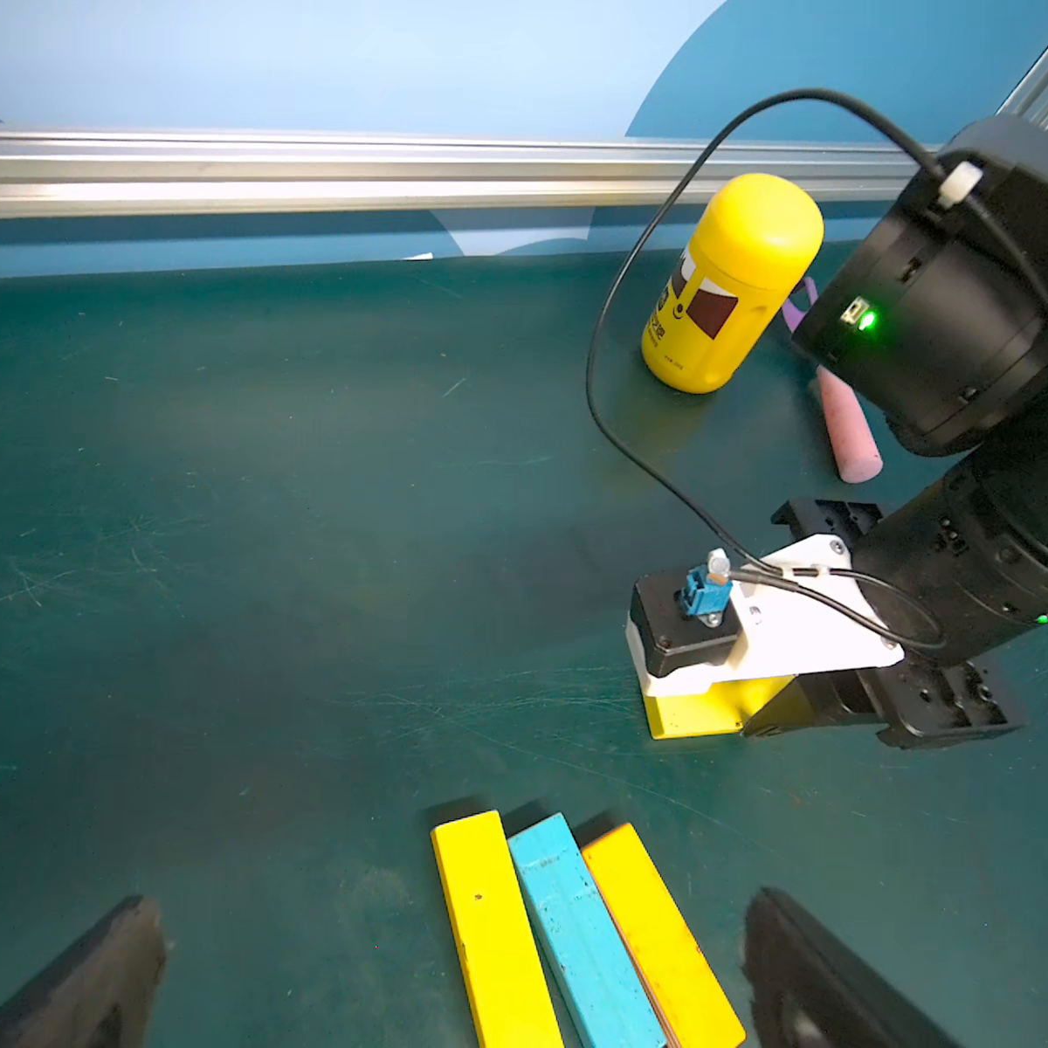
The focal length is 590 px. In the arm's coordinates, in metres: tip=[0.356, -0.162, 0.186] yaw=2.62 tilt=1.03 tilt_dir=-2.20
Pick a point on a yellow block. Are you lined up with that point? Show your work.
Yellow block: pixel (512, 1010)
Where the gripper would land if lowered straight down: (379, 917)
Offset right in the picture ≈ 0.051 m
Offset up in the picture ≈ -0.029 m
Picture right, in the arm's axes = (cos(yaw), sin(yaw)) = (cos(2.62), sin(2.62)) = (-0.867, 0.498)
Picture up, in the arm's axes = (-sin(yaw), cos(yaw)) = (-0.498, -0.867)
Move = offset right × picture right + offset up × picture up = 0.051 × (-0.867, 0.498) + (-0.029) × (-0.498, -0.867) = (-0.030, 0.051) m
New position = tip + move = (0.356, -0.162) + (-0.030, 0.051) = (0.326, -0.111) m
Distance to move = √((-0.030)² + 0.051²) = 0.059 m
Lined up (within 0.02 m)? 0.059 ≥ 0.02, so no
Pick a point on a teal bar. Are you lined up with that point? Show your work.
Teal bar: pixel (576, 933)
Where the gripper would land if lowered straight down: (379, 917)
Offset right in the picture ≈ 0.079 m
Offset up in the picture ≈ -0.005 m
Picture right, in the arm's axes = (cos(yaw), sin(yaw)) = (cos(2.62), sin(2.62)) = (-0.867, 0.498)
Picture up, in the arm's axes = (-sin(yaw), cos(yaw)) = (-0.498, -0.867)
Move = offset right × picture right + offset up × picture up = 0.079 × (-0.867, 0.498) + (-0.005) × (-0.498, -0.867) = (-0.066, 0.044) m
New position = tip + move = (0.356, -0.162) + (-0.066, 0.044) = (0.290, -0.118) m
Distance to move = √((-0.066)² + 0.044²) = 0.079 m
Lined up (within 0.02 m)? 0.079 ≥ 0.02, so no
